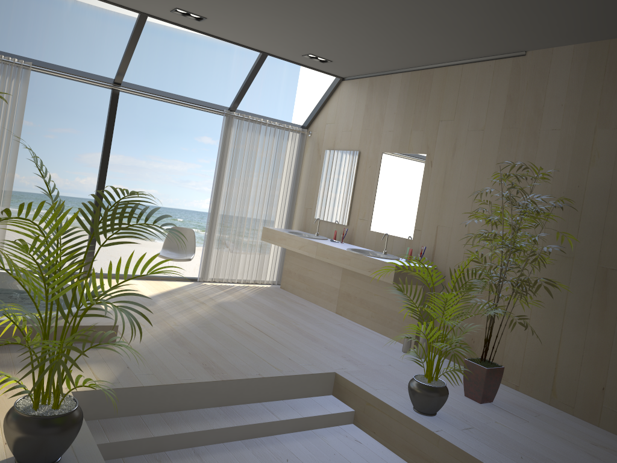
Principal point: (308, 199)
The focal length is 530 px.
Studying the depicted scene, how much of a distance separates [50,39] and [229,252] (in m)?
11.1

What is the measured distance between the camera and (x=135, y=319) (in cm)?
210

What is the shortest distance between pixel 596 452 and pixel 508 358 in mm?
1104

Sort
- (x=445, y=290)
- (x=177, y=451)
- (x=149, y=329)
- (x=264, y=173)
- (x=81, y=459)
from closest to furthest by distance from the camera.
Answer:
(x=81, y=459) → (x=177, y=451) → (x=149, y=329) → (x=445, y=290) → (x=264, y=173)

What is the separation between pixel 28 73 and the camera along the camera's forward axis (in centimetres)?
516

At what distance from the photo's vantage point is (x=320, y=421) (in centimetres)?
355

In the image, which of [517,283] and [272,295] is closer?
[517,283]

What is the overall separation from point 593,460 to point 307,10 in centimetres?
372

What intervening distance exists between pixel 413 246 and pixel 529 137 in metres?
1.54

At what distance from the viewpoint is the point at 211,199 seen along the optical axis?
635 cm

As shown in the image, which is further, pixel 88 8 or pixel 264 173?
pixel 88 8

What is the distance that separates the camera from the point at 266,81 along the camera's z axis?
1694cm

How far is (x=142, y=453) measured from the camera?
9.46ft

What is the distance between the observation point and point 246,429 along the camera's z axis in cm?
324

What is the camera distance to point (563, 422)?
3.66m

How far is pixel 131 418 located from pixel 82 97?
45.1 feet

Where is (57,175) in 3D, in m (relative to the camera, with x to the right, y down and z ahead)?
(-7.01, -0.66, 14.90)

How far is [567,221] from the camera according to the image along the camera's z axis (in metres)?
4.05

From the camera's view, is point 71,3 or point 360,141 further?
point 71,3

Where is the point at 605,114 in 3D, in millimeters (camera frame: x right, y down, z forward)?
(2177, -620, 3912)

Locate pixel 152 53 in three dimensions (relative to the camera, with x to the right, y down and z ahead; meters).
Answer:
(-4.61, -4.32, 15.78)

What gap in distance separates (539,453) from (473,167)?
2.47 meters

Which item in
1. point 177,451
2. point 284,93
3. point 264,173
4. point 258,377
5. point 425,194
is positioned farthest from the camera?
point 284,93
